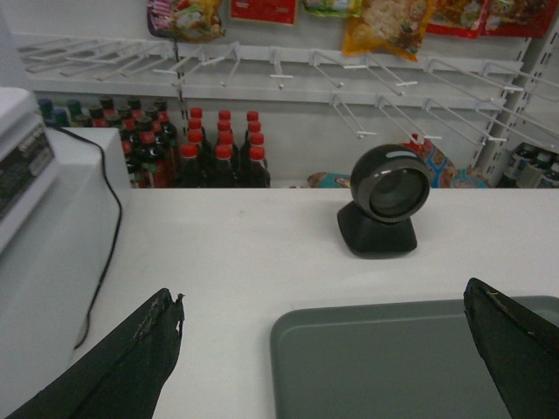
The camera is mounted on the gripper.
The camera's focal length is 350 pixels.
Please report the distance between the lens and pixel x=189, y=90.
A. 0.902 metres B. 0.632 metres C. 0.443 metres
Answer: A
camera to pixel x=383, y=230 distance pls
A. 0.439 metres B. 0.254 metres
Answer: A
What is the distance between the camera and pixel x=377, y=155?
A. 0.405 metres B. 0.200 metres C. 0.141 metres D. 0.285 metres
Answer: A
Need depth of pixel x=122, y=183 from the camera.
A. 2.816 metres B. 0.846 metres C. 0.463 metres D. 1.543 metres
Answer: C
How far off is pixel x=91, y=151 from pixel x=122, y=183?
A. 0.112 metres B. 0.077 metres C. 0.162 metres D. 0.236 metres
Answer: B
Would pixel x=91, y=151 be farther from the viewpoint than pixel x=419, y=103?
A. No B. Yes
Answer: A
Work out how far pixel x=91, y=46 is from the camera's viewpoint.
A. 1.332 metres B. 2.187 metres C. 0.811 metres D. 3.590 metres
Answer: C
